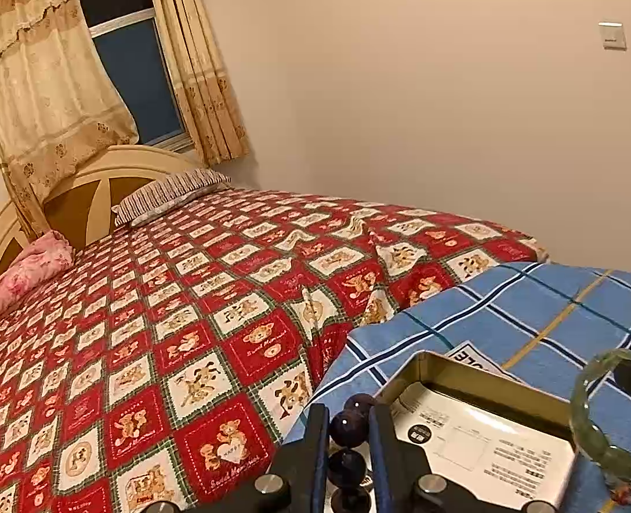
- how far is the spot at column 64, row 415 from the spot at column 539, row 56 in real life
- Around 1.585 meters, point to point.
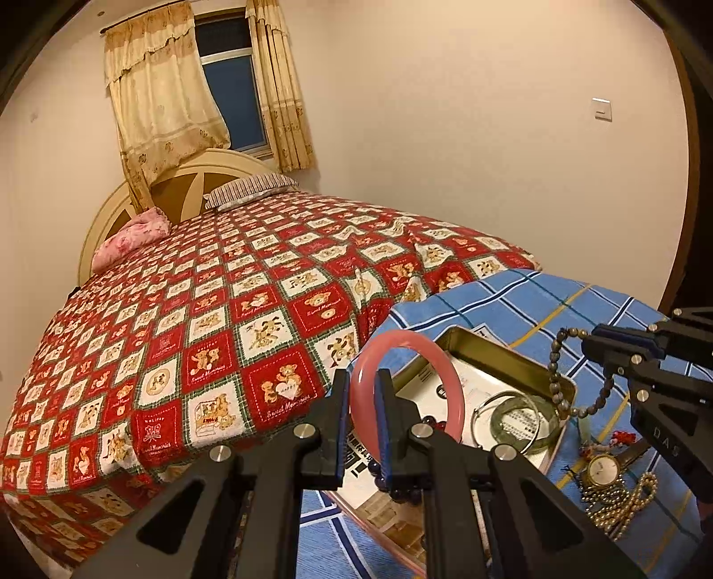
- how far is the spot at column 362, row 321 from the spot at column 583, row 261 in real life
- Around 1.235 meters, point to point.
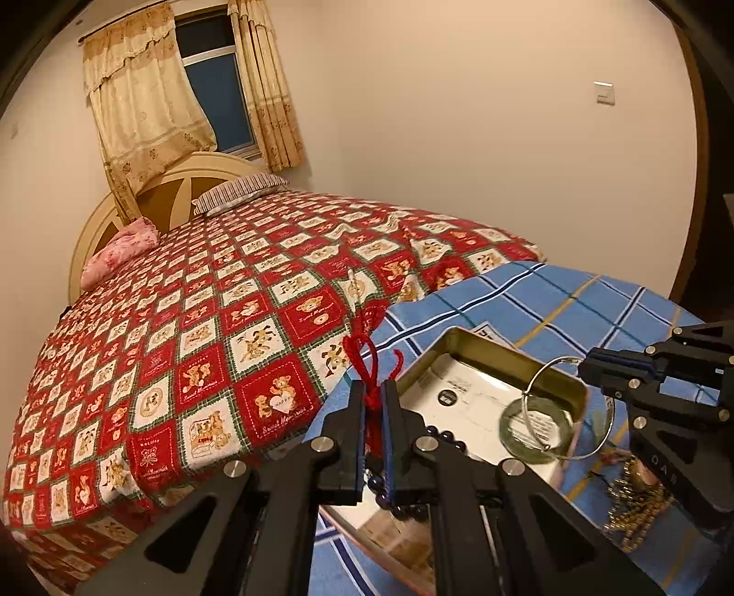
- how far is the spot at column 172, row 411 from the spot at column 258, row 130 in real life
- Around 2.040 meters, point to point.
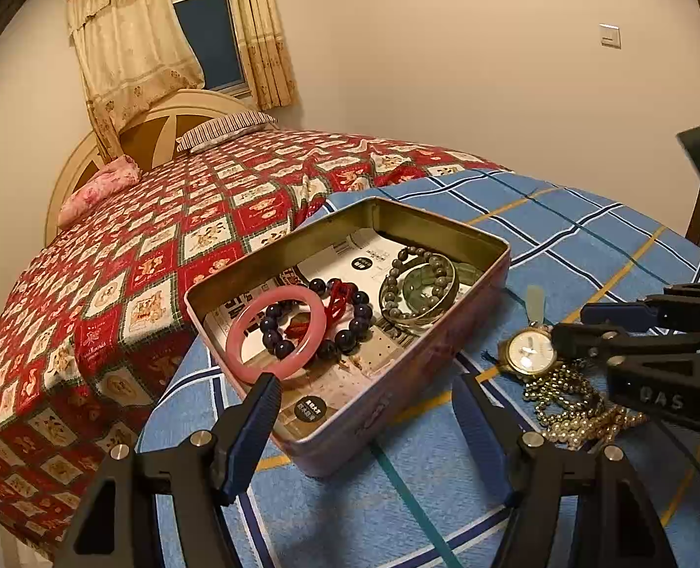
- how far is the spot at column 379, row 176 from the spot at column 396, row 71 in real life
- Around 1.579 meters, point to point.
